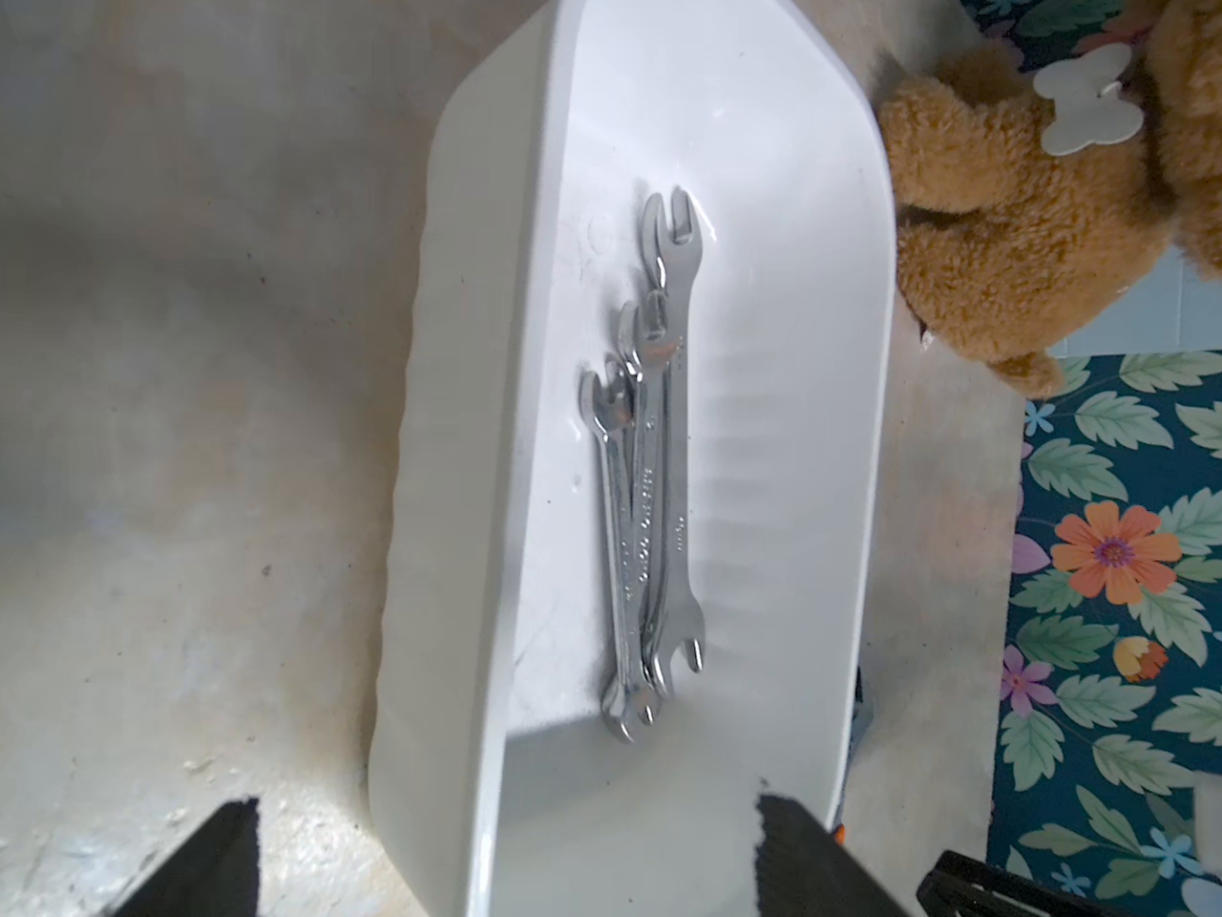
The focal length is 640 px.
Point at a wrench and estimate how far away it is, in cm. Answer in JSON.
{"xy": [630, 701], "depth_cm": 23.0}
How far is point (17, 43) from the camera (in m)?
0.118
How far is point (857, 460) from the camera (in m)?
0.205
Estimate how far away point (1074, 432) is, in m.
0.620
